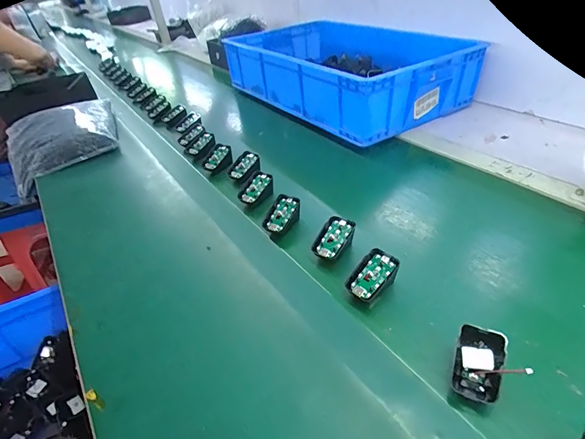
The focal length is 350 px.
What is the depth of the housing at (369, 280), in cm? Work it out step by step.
Edges: (390, 255), (355, 298)
True size ≈ 7.2 cm
Apparent size = √((390 - 355)² + (298 - 255)²) = 55 px
Depth = focal length · true size / apparent size = 350 · 7.2 / 55 = 45.8 cm
